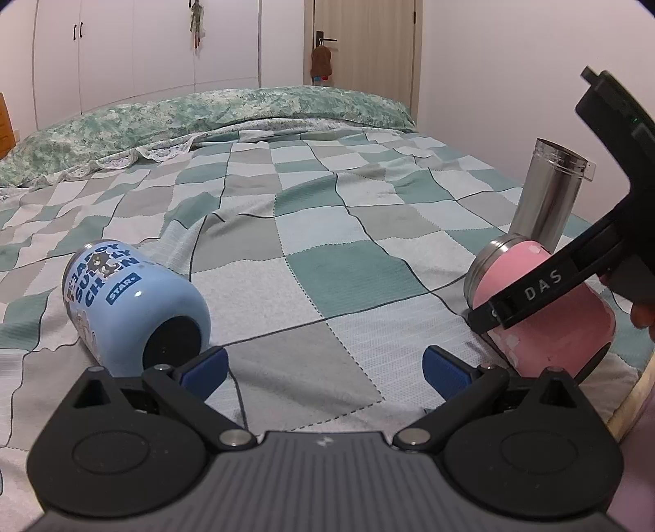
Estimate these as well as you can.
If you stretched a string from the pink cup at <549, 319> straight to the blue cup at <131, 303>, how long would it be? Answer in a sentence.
I get 23.5 cm.

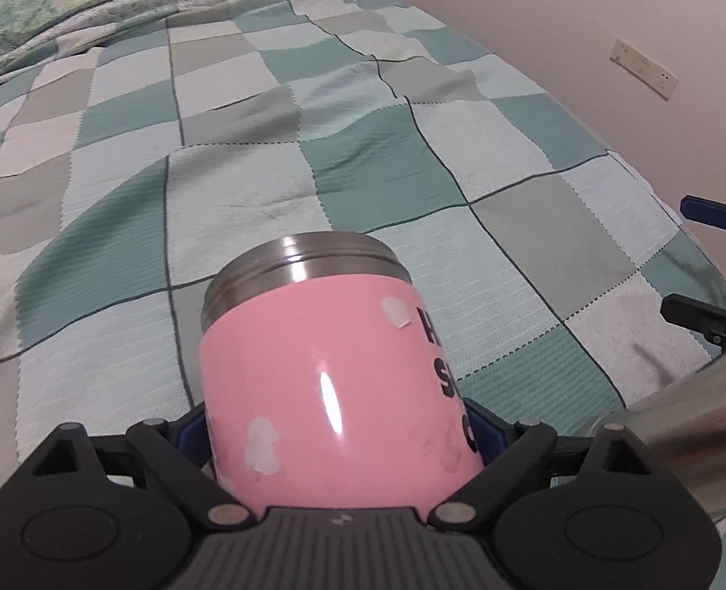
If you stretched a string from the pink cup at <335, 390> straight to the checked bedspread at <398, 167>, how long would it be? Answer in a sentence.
I get 20.6 cm.

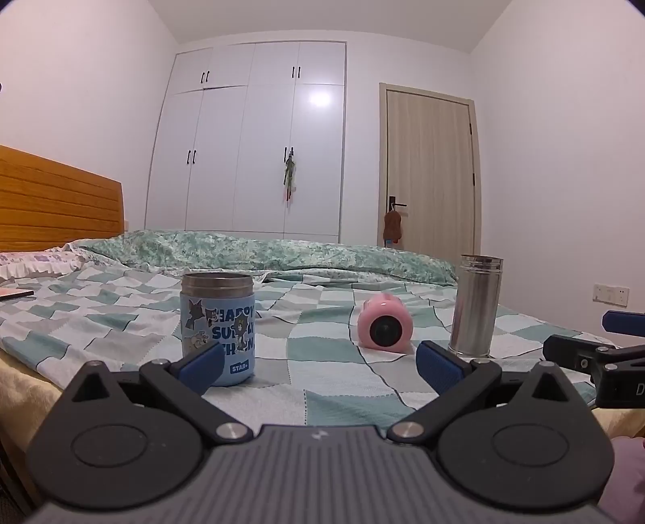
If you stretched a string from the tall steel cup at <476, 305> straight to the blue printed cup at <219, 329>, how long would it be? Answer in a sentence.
I get 30.3 cm.

